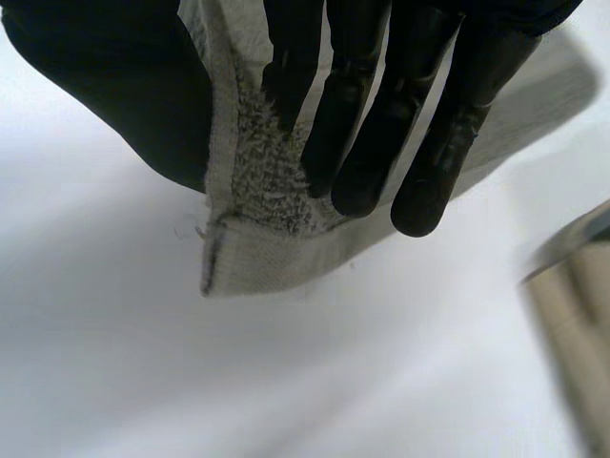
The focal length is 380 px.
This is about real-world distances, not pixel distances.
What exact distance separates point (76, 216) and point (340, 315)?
0.149 m

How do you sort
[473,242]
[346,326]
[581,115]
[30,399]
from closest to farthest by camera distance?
[30,399], [346,326], [473,242], [581,115]

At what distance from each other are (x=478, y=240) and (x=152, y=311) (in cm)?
21.2

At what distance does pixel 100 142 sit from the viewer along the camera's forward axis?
19.6 cm

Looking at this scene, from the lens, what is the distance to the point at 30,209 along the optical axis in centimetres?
18.2

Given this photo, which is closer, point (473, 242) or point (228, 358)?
point (228, 358)

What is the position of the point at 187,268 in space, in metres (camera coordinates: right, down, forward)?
(-0.060, 0.022, 0.197)

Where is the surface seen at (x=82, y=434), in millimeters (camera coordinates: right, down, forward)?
(-100, 95, 169)

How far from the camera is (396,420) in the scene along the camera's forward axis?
0.213 m

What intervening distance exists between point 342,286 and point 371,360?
1.77 inches

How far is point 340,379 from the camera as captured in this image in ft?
0.680

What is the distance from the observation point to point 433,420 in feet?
0.723

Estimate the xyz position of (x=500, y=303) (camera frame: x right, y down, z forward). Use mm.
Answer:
(136, 53, 254)

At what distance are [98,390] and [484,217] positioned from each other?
0.843ft

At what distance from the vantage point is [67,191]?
0.188 metres

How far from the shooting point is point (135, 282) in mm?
188

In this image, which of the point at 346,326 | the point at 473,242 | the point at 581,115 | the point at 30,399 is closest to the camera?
the point at 30,399

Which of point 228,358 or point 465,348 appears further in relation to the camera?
point 465,348

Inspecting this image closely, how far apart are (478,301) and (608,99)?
0.303 m

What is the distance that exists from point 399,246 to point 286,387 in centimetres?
10.7

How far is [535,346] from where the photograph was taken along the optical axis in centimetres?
25.6

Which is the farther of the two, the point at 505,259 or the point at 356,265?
the point at 505,259

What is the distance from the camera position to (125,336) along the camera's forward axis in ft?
0.598
